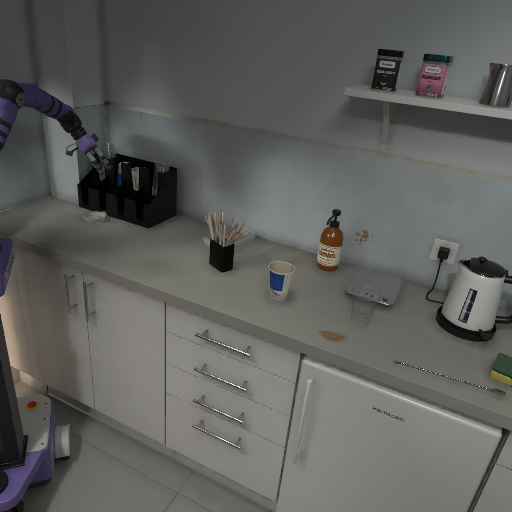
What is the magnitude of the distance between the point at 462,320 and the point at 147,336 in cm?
107.0

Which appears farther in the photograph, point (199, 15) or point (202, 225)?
point (202, 225)

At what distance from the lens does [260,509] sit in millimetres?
1811

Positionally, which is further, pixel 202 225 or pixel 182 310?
pixel 202 225

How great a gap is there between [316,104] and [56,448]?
170.0 centimetres

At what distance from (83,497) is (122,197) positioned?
124.1 centimetres

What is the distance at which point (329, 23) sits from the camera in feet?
5.028

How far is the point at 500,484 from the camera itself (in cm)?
123.3

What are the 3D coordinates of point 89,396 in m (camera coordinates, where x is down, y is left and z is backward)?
(0.613, 0.726, -1.978)

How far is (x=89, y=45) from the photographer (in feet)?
6.242

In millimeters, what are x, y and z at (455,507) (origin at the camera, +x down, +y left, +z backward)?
(716, -568, -1292)

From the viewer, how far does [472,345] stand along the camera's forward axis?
137.8cm

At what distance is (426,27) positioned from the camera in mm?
1413

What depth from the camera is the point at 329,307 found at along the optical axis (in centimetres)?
149.8

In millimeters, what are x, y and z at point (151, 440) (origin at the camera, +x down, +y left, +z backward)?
(816, 462, -2005)

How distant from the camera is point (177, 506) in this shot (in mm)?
1792

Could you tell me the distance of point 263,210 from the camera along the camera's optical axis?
189.6cm

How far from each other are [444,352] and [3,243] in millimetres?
1487

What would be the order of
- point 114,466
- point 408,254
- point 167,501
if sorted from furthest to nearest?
point 114,466
point 167,501
point 408,254

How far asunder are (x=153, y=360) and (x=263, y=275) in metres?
0.522

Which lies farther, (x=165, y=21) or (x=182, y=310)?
(x=165, y=21)

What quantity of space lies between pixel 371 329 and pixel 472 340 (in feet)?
1.014

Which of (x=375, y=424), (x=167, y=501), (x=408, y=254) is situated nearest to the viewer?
(x=375, y=424)
